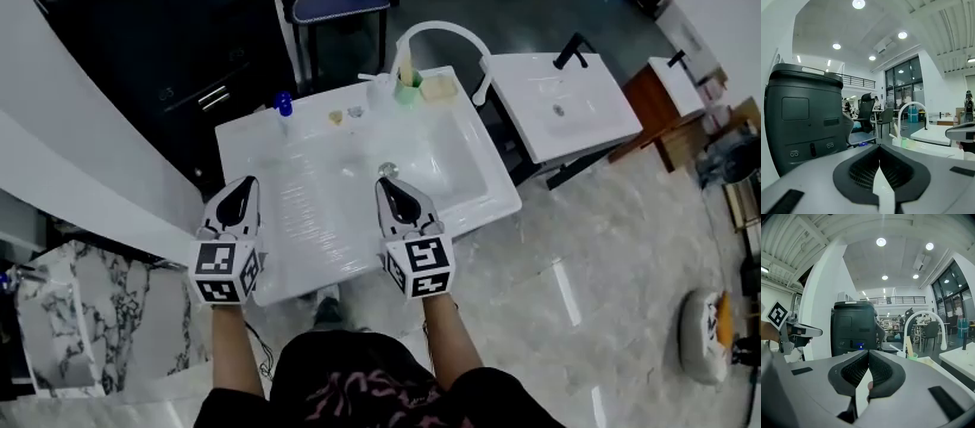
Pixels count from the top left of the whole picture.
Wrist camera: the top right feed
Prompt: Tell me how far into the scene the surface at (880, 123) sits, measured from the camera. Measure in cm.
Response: roughly 196.1 centimeters

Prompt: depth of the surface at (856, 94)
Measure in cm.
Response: roughly 636.1 centimeters

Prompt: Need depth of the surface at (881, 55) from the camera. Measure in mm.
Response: roughly 5528 millimeters

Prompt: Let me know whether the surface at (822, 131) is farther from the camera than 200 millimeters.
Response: yes

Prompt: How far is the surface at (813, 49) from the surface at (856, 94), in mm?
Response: roughly 4499 millimeters

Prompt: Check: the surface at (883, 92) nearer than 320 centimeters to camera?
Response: no

